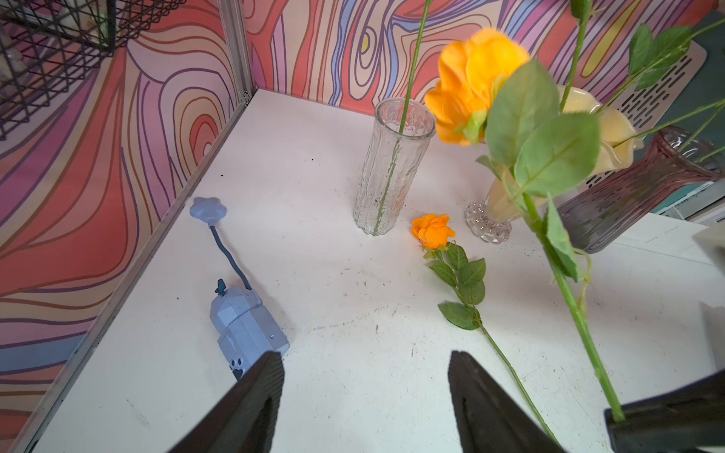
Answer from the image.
Determine the left-right offset of the small blue toy at (250, 332) from the fingertips. Answer in centimetres. Reply in plain English. -> Measured left/right from the fingertips, the small blue toy at (250, 332) sits 12.2 centimetres to the left.
